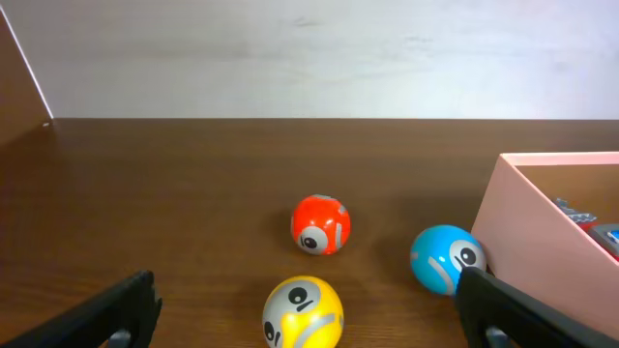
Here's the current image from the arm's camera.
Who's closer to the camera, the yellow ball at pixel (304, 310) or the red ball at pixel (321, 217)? the yellow ball
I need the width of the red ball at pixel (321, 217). 0.054 m
